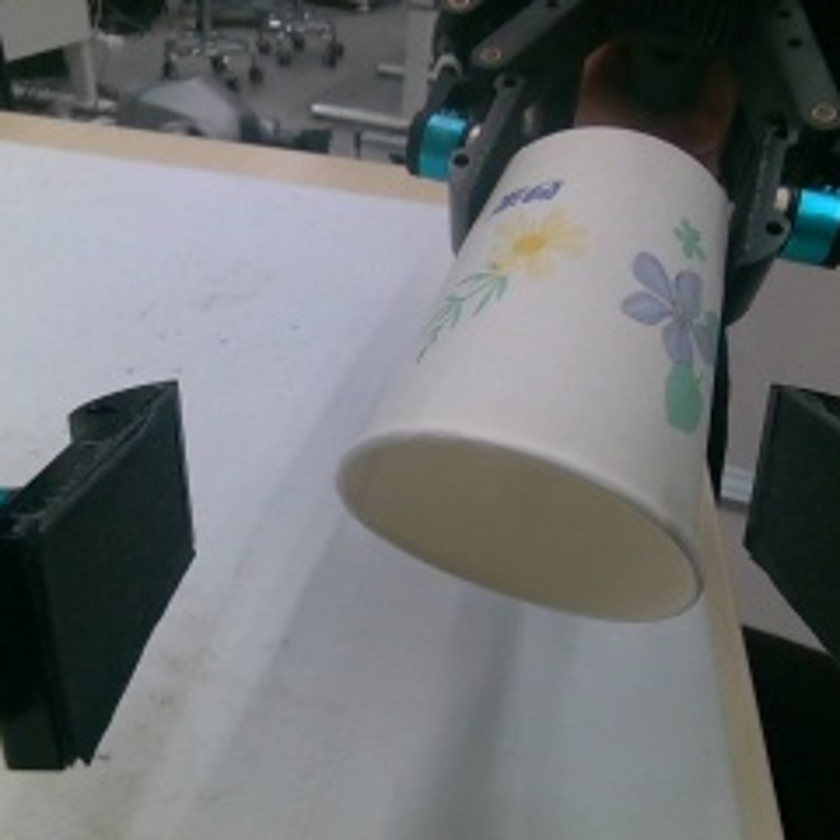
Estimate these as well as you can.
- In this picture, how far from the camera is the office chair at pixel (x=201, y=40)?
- 322.0 cm from the camera.
